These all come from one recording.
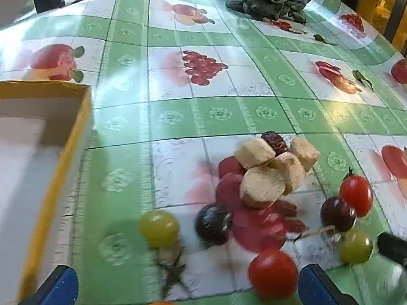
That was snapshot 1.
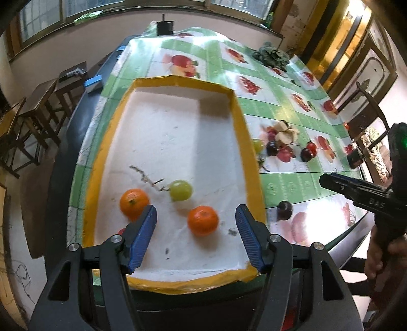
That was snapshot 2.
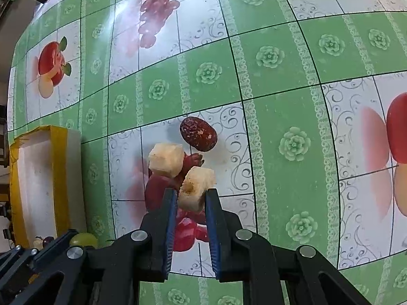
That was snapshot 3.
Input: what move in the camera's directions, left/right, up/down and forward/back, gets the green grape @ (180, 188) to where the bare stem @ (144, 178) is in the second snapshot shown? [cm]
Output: 4.8 left; 1.1 up; 1.6 forward
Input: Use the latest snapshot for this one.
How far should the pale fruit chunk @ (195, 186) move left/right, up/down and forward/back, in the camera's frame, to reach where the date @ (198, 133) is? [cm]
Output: 0.3 right; 3.1 up; 2.9 forward
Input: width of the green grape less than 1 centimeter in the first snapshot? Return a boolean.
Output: false
